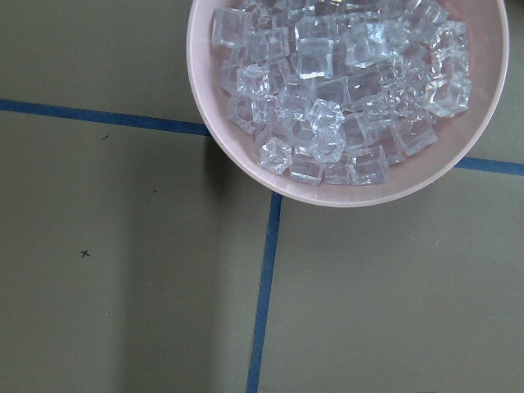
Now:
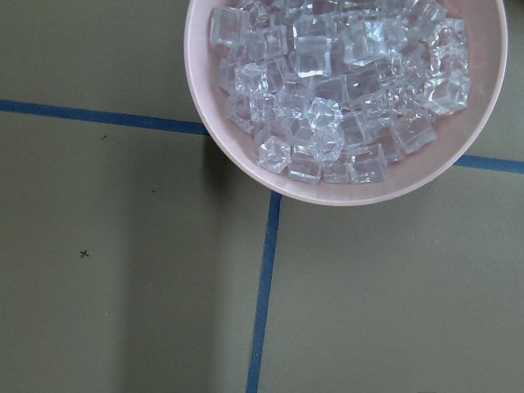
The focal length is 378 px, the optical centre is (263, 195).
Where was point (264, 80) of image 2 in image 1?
[266, 81]
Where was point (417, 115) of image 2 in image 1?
[418, 117]
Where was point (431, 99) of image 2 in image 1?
[432, 101]
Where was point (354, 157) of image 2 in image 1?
[355, 159]
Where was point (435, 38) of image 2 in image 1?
[437, 40]
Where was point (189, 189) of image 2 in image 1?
[190, 190]
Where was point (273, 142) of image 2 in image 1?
[274, 143]
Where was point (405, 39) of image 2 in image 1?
[407, 41]
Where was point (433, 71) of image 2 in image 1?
[434, 73]
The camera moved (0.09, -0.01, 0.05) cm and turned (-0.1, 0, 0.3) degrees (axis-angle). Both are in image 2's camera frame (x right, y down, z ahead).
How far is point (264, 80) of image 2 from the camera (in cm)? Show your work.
Match in image 1: (266, 81)
Lens distortion: small
Corrected for the turn = (266, 81) rotated by (0.1, 0, -0.3) degrees = (265, 80)
Disparity in x = 265 - 264 = 1 px, too small to triangulate
Estimated depth ≈ 27.4 cm
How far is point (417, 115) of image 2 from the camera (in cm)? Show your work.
Match in image 1: (418, 117)
Lens distortion: small
Corrected for the turn = (418, 117) rotated by (0.1, 0, -0.3) degrees = (418, 116)
Disparity in x = 418 - 417 = 1 px, too small to triangulate
Estimated depth ≈ 27.6 cm
